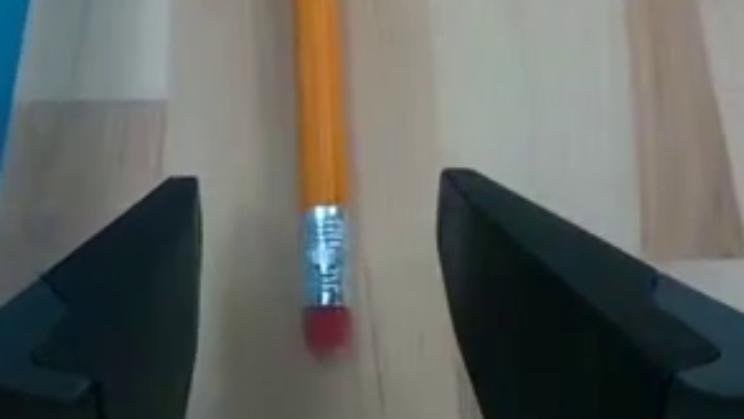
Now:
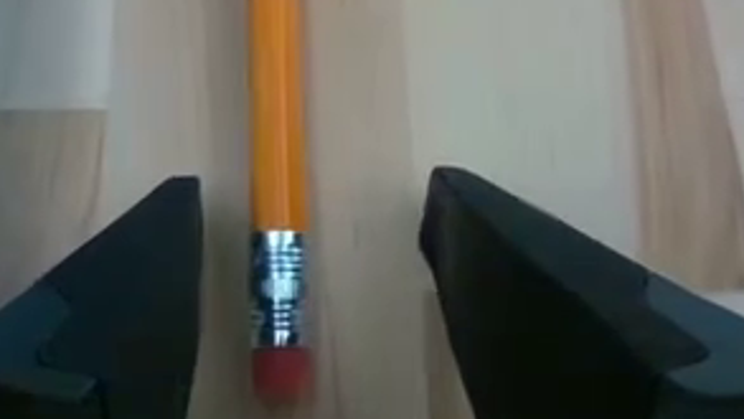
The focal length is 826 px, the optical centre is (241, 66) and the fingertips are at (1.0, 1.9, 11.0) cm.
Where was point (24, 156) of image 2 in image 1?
[94, 142]
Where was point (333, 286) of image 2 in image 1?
[371, 254]
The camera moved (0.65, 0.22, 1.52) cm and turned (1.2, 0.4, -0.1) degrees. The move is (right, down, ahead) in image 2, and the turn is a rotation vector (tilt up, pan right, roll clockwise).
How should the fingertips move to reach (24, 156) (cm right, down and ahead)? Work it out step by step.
Match in image 1: (94, 142)
Lens distortion: small
With the camera's turn undone = (94, 142) rotated by (-1.2, -0.4, 0.1) degrees = (88, 159)
Parallax in x = 88 − 24 = 64 px
Pixels from centre = 88 − 241 = -153 px
Depth = (focal length × move right − pixels from centre × move ahead) / parallax = (826 × 0.65 − (-153) × 1.52) / 64 = (536.9 − (-232.56)) / 64 = 769.46 / 64 = 12.0 cm
Right of the camera = (x − centre x) × depth / focal length = (24 − 241) × 12.0 / 826 = -3.2 cm
Down from the camera = (y − centre y) × depth / focal length = (156 − 66) × 12.0 / 826 = 1.3 cm
Offset = (right, down, depth) − fingertips = (-3.2, 1.3, 12.0) − (1.0, 1.9, 11.0) = (-4.2, -0.6, 1.0) cm
Between the fingers? maybe
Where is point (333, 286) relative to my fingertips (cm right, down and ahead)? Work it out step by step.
Match in image 1: (371, 254)
Lens distortion: small
With the camera's turn undone = (371, 254) rotated by (-1.2, -0.4, 0.1) degrees = (365, 272)
Parallax in x = 365 − 333 = 32 px
Pixels from centre = 365 − 241 = 124 px
Depth = (focal length × move right − pixels from centre × move ahead) / parallax = (826 × 0.65 − 124 × 1.52) / 32 = (536.9 − 188.48) / 32 = 348.42 / 32 = 10.9 cm
Right of the camera = (x − centre x) × depth / focal length = (333 − 241) × 10.9 / 826 = 1.2 cm
Down from the camera = (y − centre y) × depth / focal length = (286 − 66) × 10.9 / 826 = 2.9 cm
Offset = (right, down, depth) − fingertips = (1.2, 2.9, 10.9) − (1.0, 1.9, 11.0) = (0.2, 1.0, -0.1) cm
Between the fingers? yes
